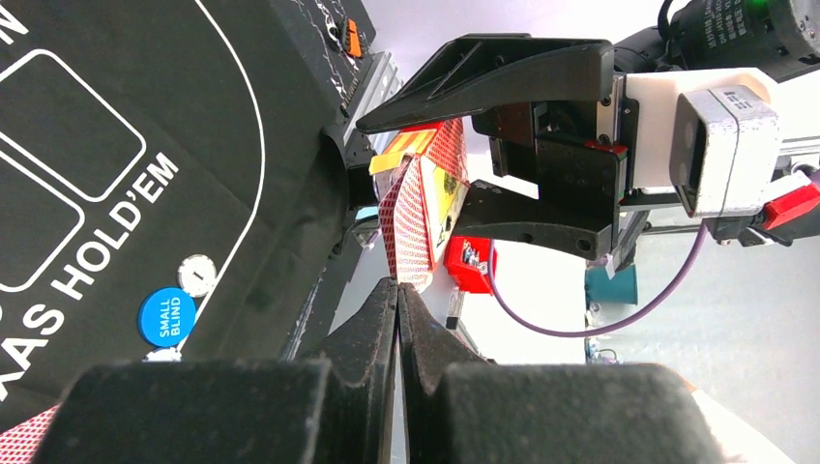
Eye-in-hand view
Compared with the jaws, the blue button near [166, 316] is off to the left.
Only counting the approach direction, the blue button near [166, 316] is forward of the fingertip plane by 3.6 inches.
